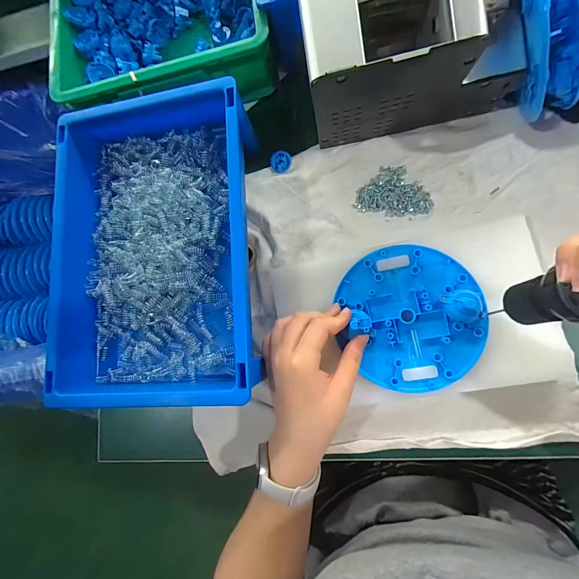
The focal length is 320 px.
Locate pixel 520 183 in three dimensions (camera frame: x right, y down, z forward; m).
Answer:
(0.235, -0.108, 0.333)

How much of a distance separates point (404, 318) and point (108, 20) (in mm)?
532

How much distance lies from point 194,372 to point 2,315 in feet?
2.09

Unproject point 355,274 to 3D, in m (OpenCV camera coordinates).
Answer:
(0.066, -0.015, 0.321)

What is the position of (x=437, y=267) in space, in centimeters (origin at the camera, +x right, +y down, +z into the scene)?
(13.9, -2.1, 30.7)

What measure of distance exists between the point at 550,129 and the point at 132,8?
1.758 feet

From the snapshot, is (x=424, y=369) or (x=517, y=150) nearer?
(x=424, y=369)

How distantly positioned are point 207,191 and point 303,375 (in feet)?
0.72

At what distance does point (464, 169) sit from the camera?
1.129ft

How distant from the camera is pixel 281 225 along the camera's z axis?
363 millimetres

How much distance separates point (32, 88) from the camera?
56.8 centimetres

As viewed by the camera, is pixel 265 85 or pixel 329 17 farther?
pixel 265 85

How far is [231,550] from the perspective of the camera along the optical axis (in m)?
0.32

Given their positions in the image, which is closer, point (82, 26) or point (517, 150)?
point (517, 150)

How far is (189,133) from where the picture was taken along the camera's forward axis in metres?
0.36

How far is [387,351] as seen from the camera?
30.7 centimetres

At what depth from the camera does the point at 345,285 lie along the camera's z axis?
32.2 centimetres

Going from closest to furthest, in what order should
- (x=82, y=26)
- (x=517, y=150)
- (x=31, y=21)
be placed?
1. (x=517, y=150)
2. (x=82, y=26)
3. (x=31, y=21)

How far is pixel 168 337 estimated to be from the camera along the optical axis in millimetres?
332

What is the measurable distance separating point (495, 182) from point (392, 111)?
13.2 centimetres

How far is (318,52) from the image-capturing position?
9.44 inches

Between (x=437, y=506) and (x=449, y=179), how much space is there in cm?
34.1

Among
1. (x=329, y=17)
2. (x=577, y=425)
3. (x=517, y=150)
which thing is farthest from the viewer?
(x=517, y=150)
